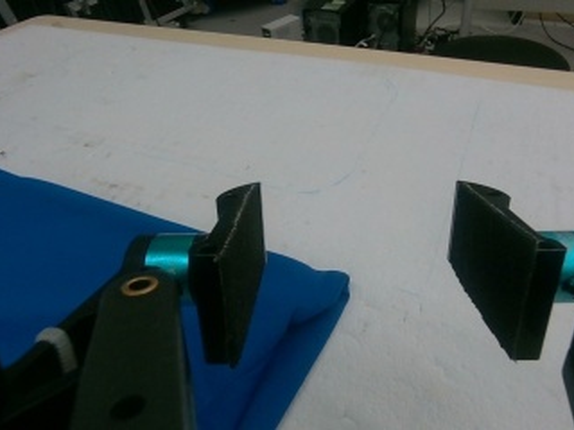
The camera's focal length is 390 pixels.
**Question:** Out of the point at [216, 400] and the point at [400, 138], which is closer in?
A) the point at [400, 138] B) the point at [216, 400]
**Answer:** B

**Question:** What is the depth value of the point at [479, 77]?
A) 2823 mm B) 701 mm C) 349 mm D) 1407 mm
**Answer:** C

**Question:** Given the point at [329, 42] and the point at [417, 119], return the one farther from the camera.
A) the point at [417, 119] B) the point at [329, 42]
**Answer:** B

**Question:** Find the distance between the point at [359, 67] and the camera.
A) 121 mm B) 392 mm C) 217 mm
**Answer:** B

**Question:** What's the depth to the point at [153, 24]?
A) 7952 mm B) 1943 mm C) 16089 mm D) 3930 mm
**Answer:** B

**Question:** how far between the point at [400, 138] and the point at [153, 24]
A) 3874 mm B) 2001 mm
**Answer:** B

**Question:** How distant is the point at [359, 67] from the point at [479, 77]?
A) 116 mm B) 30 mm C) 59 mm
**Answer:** A

